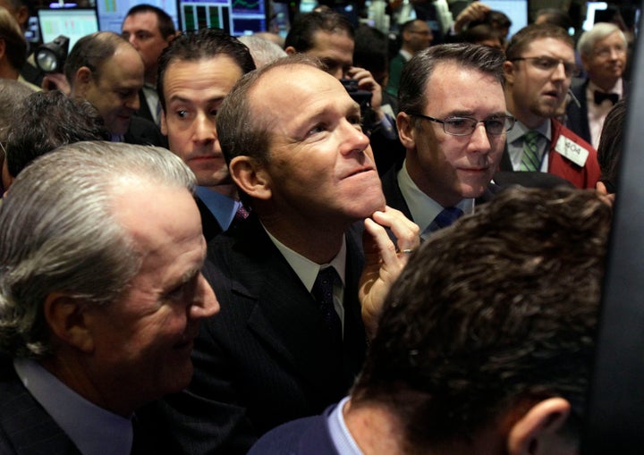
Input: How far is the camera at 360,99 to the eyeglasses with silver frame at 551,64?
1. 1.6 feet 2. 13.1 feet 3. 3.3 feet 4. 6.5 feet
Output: 1
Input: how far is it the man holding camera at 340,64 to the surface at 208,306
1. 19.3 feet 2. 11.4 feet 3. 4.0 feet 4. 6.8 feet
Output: 3
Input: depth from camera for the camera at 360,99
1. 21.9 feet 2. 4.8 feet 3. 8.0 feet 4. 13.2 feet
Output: 3
